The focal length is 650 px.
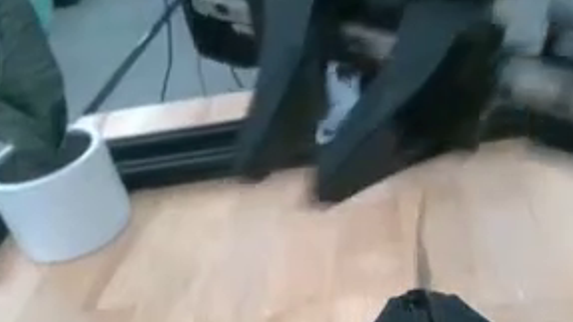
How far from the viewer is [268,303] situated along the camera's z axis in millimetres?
431

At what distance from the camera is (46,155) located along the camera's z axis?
524 millimetres

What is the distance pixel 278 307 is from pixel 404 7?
249 mm

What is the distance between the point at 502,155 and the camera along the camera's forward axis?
0.51 meters

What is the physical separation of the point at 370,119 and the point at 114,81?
332.0 centimetres

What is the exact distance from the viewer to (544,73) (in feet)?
0.70

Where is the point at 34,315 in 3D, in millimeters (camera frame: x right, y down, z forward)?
(-180, 112, 480)

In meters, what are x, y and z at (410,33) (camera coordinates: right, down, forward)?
(0.041, -0.042, 0.211)

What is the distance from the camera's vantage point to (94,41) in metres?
4.01

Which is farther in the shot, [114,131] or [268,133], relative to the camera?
[114,131]

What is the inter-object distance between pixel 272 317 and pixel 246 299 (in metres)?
0.03

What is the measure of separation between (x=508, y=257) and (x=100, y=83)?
3.18m

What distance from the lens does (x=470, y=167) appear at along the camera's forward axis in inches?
20.09

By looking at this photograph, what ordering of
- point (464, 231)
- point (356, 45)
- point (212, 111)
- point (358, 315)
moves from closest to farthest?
point (356, 45) < point (358, 315) < point (464, 231) < point (212, 111)

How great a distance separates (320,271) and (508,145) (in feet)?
0.66

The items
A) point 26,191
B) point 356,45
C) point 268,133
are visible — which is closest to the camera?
point 268,133

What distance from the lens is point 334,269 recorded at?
443mm

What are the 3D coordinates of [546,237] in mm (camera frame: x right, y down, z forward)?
(176, 51, 418)

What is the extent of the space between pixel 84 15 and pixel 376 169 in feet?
15.24

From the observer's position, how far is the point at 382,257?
44.1 cm

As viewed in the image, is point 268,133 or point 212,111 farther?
point 212,111

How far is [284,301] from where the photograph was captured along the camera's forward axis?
42.9 centimetres

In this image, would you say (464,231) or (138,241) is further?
(138,241)
